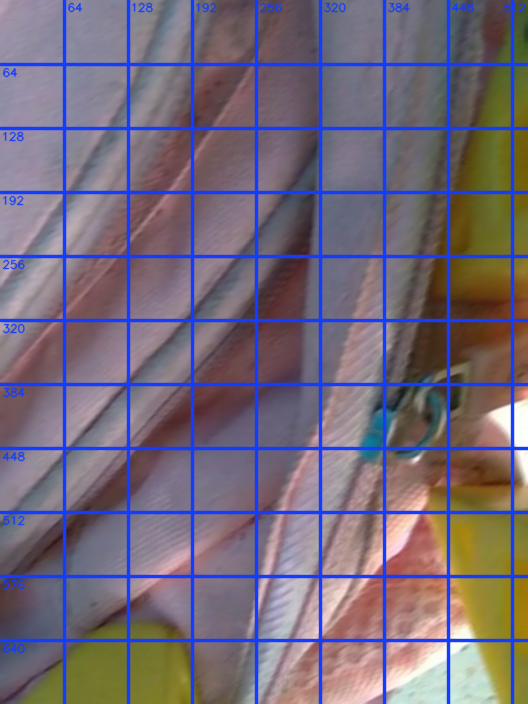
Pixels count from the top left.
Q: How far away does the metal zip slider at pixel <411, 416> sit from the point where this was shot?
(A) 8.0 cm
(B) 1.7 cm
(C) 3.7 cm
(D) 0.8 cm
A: A
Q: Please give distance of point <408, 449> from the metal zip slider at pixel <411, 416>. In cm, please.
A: 0.4 cm
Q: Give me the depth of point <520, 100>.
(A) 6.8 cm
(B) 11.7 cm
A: A
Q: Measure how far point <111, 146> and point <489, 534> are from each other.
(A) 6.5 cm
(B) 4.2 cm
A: A
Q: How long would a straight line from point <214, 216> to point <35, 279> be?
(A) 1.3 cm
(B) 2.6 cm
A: B
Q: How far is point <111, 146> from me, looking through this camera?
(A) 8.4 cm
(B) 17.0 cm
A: A
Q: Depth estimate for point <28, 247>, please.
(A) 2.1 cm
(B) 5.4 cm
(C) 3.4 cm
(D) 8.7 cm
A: D
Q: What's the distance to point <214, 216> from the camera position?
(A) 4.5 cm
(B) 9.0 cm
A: B
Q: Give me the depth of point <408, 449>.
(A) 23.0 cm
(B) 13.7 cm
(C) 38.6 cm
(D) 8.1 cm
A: D
